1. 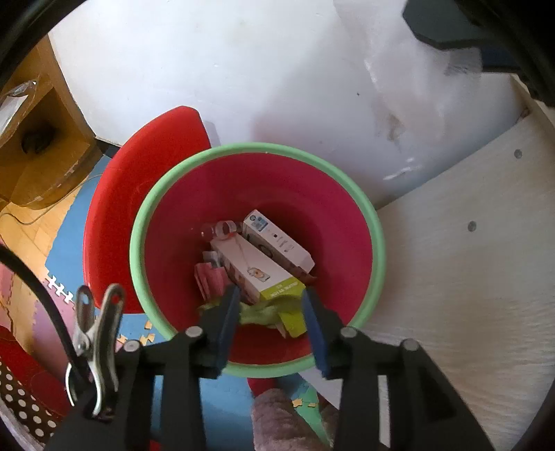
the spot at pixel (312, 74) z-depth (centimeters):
20
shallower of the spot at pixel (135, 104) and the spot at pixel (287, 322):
spot at pixel (287, 322)
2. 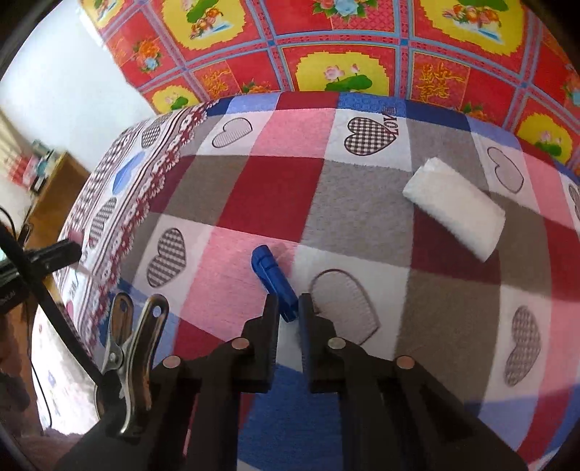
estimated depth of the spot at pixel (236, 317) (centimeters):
14
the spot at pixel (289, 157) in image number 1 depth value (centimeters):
24
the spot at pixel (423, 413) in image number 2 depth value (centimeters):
4
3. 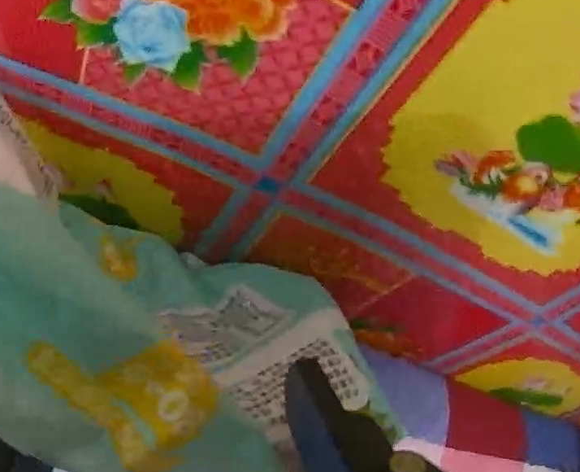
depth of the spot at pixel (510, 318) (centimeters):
23
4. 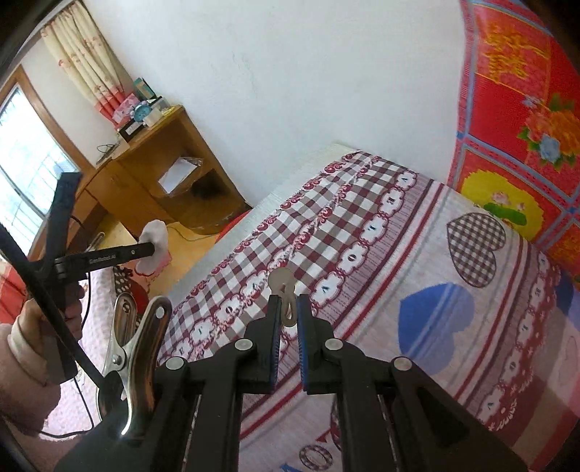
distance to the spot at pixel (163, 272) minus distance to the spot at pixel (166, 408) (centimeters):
142
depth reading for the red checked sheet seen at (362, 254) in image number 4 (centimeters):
21
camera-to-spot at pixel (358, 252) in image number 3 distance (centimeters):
21
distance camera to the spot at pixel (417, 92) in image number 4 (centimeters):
16
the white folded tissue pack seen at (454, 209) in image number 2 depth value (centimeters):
12
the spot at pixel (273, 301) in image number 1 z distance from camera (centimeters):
23
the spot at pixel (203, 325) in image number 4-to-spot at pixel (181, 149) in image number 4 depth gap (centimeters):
100
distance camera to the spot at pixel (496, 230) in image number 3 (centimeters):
18
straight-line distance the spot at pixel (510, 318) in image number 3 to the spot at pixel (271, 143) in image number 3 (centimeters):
15
